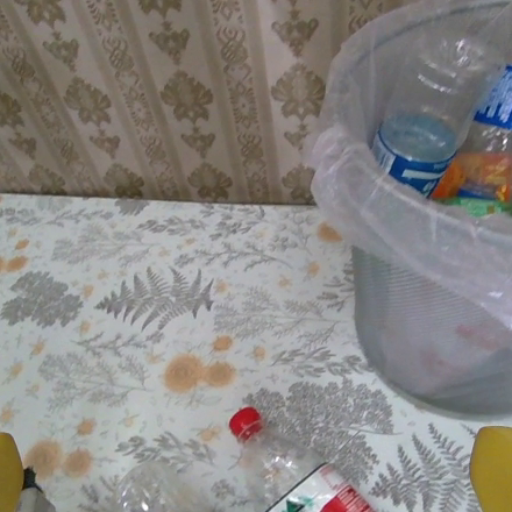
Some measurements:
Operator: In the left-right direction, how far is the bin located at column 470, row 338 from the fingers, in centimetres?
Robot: Right by 16 centimetres.
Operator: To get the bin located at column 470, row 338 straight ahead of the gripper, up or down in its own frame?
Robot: Down.
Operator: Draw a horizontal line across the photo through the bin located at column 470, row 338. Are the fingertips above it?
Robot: No.
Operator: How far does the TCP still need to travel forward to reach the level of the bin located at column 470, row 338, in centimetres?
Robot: ~19 centimetres.
